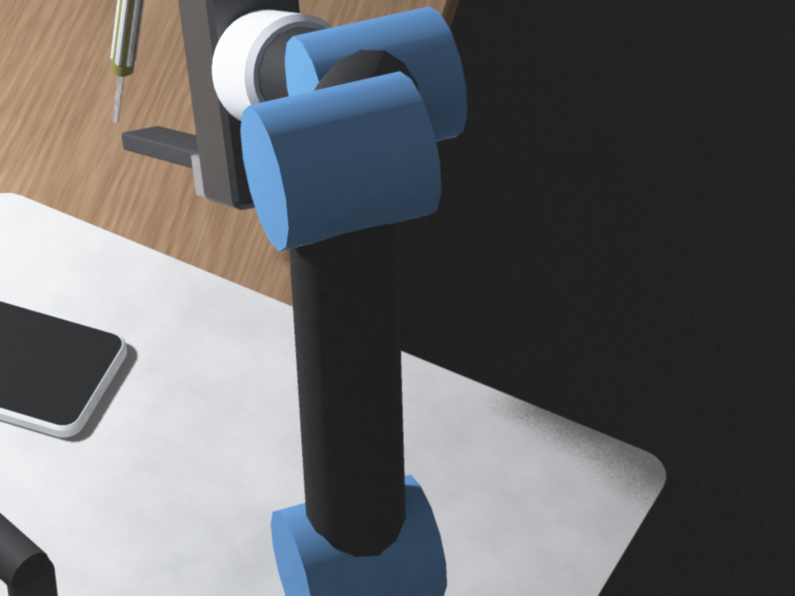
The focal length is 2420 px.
(1) what is distance of the spot at pixel [58, 335] to the camera
1: 1.24 meters
2: 0.33 meters
3: 2.42 meters
4: 0.64 meters
Solution: 1: 1.24 meters
(2) Give me the range from the camera to the spot at pixel [793, 39].
1: 4.09 meters
2: 0.92 meters
3: 1.51 meters
4: 2.48 meters
Solution: 4: 2.48 meters
(3) The spot at pixel [786, 15] or the spot at pixel [80, 559], which one's closer?
1: the spot at pixel [786, 15]
2: the spot at pixel [80, 559]
Solution: 2: the spot at pixel [80, 559]
(4) is the spot at pixel [126, 137] closer than 2 meters to the camera
1: Yes
2: No
Solution: 1: Yes
